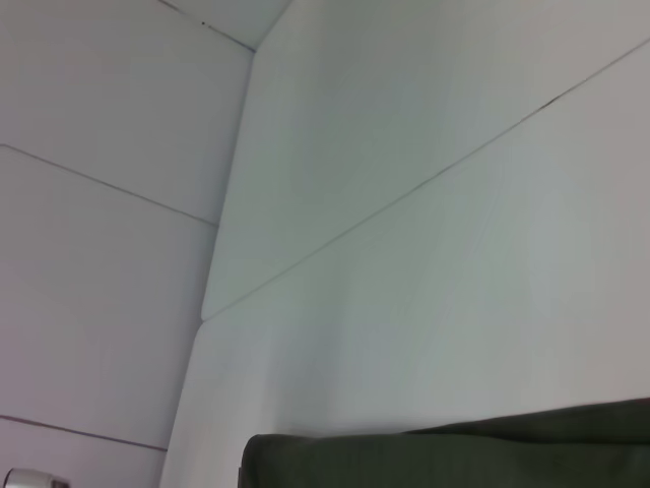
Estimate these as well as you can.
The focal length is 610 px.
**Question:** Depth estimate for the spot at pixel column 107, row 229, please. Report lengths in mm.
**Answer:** 1002 mm

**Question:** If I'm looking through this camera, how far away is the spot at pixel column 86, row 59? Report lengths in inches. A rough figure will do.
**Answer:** 42 in

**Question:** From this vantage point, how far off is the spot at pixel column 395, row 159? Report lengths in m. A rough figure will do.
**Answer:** 0.61 m

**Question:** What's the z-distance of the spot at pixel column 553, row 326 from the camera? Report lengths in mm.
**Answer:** 373 mm

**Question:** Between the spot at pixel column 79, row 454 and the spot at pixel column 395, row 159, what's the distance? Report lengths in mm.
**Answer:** 629 mm

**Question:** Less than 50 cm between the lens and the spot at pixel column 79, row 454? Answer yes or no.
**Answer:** no

